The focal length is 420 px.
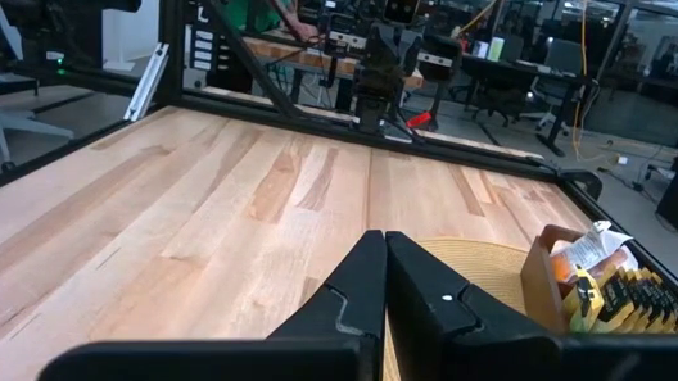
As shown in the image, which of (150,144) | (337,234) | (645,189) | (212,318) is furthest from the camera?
(645,189)

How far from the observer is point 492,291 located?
1.303ft

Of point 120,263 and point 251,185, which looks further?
point 251,185

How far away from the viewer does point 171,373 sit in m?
0.034

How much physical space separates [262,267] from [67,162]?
0.935 feet

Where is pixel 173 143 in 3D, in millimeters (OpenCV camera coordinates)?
(-230, -66, 586)

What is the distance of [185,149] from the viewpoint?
575 millimetres

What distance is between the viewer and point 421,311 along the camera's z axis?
0.073m

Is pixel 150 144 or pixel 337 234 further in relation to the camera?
pixel 150 144

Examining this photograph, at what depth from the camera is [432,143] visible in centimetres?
73.6

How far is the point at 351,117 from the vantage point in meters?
0.789

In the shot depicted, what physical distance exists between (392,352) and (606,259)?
0.208m

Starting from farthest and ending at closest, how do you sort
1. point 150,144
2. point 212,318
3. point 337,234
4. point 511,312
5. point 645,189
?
point 645,189
point 150,144
point 337,234
point 212,318
point 511,312

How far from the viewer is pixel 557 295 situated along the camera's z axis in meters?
0.332

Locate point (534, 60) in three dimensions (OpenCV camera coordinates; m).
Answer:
(1.644, -1.088, 3.406)

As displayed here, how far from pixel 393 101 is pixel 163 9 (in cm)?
39.2

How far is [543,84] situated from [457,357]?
3.909 metres

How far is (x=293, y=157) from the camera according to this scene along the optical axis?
2.031ft

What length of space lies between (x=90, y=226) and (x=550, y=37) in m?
3.758

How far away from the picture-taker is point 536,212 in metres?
0.588

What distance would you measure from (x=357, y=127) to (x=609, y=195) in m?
3.049

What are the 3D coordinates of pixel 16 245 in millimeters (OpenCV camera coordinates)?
(-261, 45, 344)

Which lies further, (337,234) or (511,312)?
(337,234)
